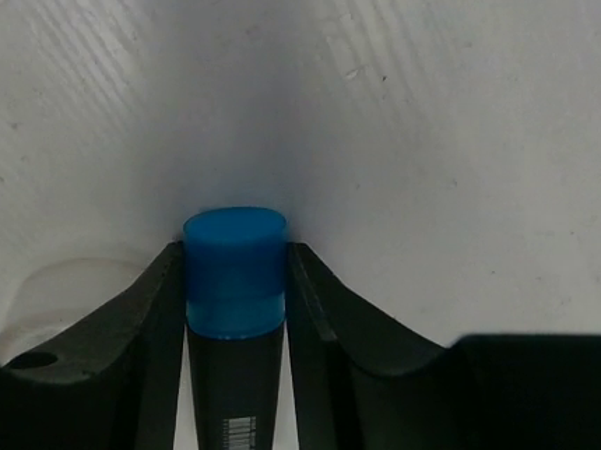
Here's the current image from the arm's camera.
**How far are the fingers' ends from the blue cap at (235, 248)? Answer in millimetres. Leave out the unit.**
20

